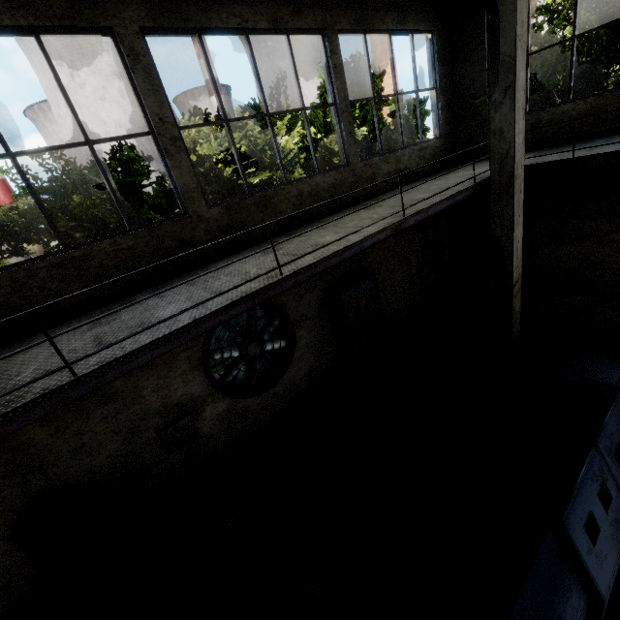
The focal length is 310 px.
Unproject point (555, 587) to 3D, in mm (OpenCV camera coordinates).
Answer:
(2123, 2399, 2680)

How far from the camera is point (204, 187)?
13.5 metres

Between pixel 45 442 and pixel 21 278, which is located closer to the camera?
pixel 21 278

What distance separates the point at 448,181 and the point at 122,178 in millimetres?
17349

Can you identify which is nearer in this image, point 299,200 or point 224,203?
point 224,203

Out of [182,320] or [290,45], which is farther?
[290,45]

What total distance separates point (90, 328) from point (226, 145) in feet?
31.9

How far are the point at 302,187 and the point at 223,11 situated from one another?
3082 millimetres

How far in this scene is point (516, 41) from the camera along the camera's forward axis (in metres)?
5.32

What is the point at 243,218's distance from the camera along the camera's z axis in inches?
238

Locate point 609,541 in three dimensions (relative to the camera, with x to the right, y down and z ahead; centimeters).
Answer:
(292, 225, 302)

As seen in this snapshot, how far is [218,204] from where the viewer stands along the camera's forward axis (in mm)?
5762

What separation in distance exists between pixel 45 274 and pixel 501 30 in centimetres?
839

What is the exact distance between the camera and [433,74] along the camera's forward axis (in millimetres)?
8836

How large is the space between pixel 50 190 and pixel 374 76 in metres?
18.4

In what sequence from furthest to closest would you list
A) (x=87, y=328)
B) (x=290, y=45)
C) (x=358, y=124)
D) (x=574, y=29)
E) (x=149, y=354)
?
1. (x=358, y=124)
2. (x=574, y=29)
3. (x=290, y=45)
4. (x=87, y=328)
5. (x=149, y=354)

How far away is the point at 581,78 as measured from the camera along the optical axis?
9.43 m

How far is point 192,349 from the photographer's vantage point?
5875 millimetres

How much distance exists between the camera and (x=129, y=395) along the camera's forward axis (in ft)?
17.5

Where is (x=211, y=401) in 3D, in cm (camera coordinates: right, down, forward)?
(-200, 186, 631)

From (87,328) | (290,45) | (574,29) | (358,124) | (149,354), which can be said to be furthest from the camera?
(358,124)

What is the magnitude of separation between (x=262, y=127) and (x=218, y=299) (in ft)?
34.7

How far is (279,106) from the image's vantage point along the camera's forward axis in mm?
12547
